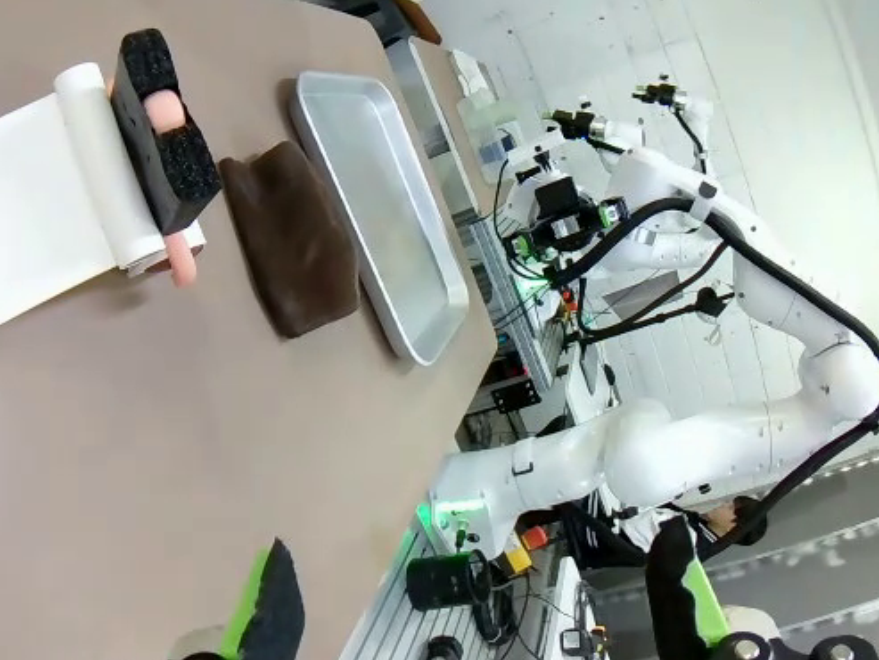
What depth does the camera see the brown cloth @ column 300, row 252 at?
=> approximately 0.556m
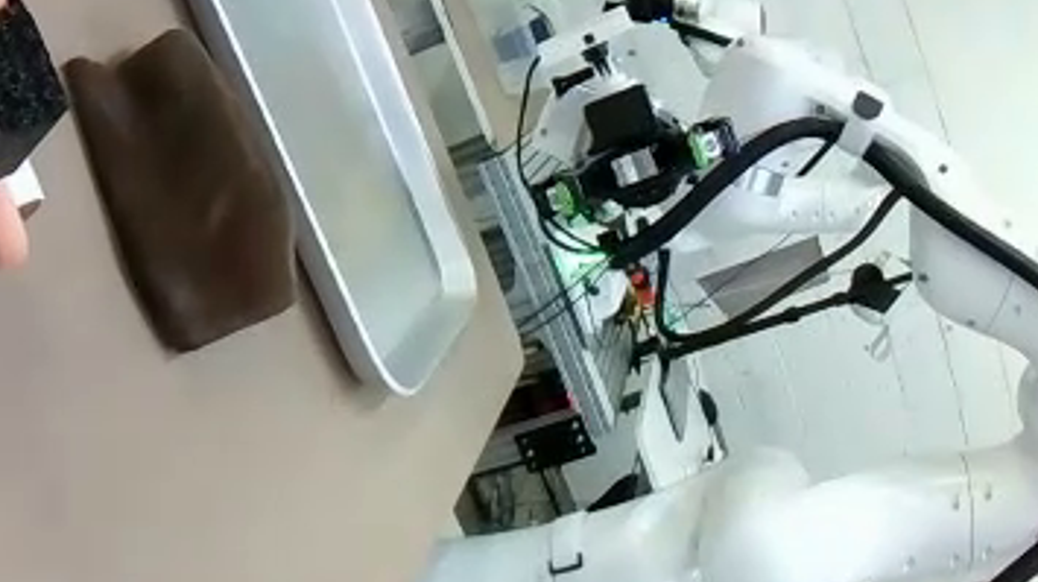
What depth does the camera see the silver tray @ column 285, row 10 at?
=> approximately 0.798m
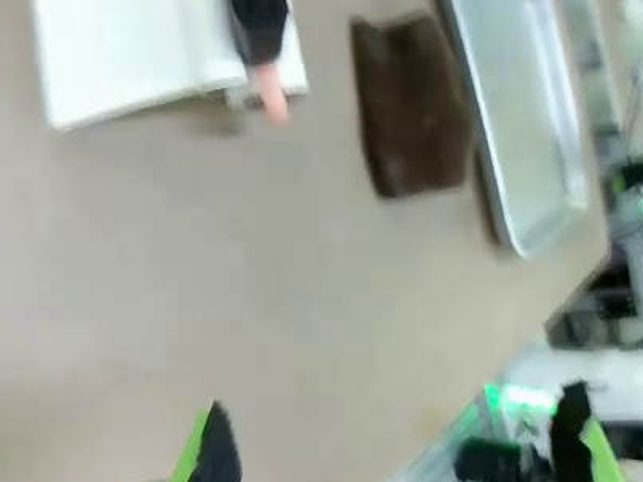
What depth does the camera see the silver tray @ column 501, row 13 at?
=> approximately 0.714m
